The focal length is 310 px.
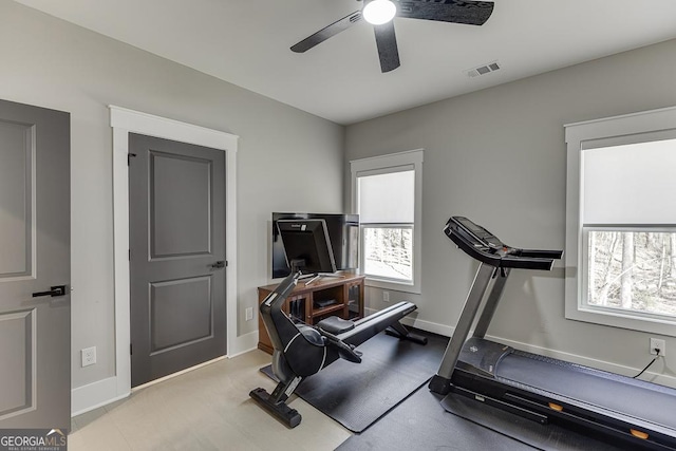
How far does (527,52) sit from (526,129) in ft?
2.40

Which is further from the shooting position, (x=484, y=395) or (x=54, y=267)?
(x=484, y=395)

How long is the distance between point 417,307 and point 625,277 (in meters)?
1.95

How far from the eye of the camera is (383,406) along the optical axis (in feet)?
7.48

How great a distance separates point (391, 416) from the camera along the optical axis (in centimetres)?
218

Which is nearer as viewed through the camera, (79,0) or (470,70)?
(79,0)

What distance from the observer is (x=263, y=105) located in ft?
11.4

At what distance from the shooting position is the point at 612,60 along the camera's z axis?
262 cm

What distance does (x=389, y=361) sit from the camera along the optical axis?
3008mm

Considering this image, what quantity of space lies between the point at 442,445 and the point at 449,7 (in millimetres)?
2479

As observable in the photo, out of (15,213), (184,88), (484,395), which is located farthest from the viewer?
(184,88)

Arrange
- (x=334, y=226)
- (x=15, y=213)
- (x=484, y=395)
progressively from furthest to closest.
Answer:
(x=334, y=226) > (x=484, y=395) > (x=15, y=213)

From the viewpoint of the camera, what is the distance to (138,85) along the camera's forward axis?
253cm

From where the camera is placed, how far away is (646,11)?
2.08m

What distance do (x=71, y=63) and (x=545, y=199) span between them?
4039 mm

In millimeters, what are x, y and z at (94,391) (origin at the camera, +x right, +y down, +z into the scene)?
(-1793, 1221, 2287)

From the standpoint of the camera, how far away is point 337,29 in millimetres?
1735

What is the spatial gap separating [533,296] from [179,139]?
3600 millimetres

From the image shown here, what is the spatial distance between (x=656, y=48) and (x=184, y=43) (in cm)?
374

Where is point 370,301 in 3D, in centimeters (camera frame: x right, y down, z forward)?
(45, 106, 431)

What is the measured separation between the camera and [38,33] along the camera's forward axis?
6.84 feet

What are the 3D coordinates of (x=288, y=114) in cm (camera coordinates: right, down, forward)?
(-59, -134, 374)

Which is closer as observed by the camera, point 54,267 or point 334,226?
point 54,267
